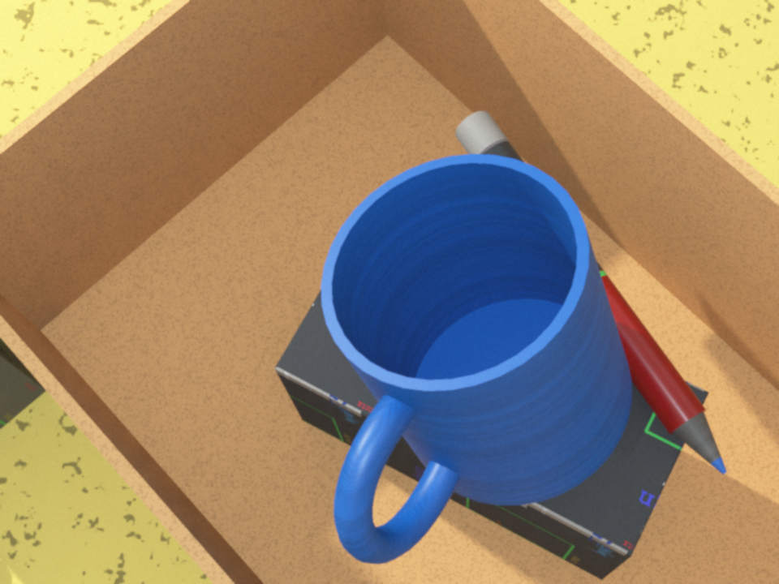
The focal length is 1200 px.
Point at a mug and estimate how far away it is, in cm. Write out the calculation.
Pixel: (464, 309)
Opposite edges: (398, 175), (500, 504)
Apparent span = sqrt((500 - 398)^2 + (504 - 175)^2) = 344 px
Actual span: about 10.1 cm
Distance = focal length * actual span / apparent span = 1200 * 10.1 / 344 = 35.2 cm
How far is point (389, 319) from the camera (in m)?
0.358
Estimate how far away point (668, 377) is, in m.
0.370
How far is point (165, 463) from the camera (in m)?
0.464
